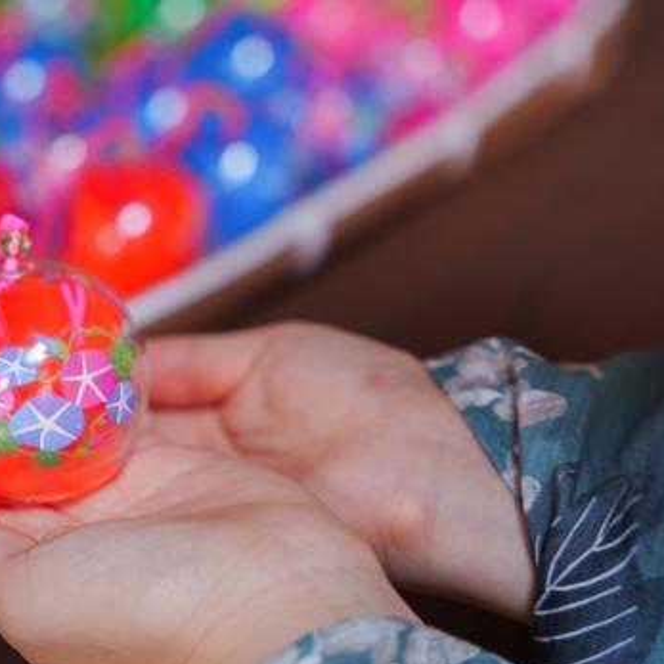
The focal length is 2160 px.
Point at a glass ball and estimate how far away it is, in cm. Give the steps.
Location: (31, 377)
Edge pixels: (4, 217), (54, 500)
Size in pixels = sqrt((54 - 4)^2 + (500 - 217)^2) = 287 px
Physical size ≈ 6.6 cm
Distance = focal length * physical size / size in pixels = 2160 * 6.6 / 287 = 49.7 cm
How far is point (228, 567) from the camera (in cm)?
46.5
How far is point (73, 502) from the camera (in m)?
0.517
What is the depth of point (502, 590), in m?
0.523
